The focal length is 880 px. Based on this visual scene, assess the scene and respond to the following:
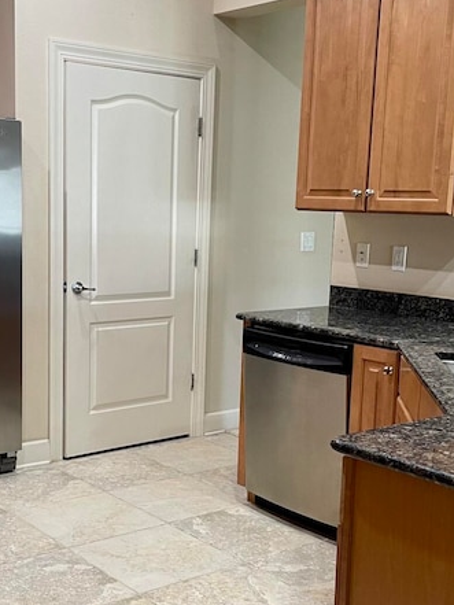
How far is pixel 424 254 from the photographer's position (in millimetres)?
3890

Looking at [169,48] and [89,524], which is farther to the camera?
[169,48]

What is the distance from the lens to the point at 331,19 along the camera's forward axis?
378 cm

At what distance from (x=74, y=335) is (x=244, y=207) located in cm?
133

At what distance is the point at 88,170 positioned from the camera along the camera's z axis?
177 inches

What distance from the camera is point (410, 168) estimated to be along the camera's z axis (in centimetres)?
352

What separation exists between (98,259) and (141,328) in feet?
1.57

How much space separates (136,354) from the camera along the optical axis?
15.7ft

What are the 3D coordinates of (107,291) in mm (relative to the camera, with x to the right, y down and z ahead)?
(-629, -57, 4626)

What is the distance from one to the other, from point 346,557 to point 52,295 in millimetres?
2888

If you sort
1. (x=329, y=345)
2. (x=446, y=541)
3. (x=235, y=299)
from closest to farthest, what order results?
(x=446, y=541) → (x=329, y=345) → (x=235, y=299)

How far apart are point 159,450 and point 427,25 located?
2.58 m

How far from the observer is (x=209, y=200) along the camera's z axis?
5006 mm

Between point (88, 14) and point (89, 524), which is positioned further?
point (88, 14)

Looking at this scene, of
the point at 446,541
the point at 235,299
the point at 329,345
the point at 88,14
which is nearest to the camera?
the point at 446,541

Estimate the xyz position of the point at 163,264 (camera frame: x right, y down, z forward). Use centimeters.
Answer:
(-35, -21, 485)

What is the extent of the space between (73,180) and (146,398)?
1.27m

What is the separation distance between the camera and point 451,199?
3.41 metres

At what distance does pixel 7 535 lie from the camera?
3.49 meters

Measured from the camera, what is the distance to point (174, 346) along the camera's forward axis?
195 inches

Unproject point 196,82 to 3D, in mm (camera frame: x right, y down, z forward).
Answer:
(-168, -1191, 4884)

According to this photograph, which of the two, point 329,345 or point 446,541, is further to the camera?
point 329,345

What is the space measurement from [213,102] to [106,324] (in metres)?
1.38
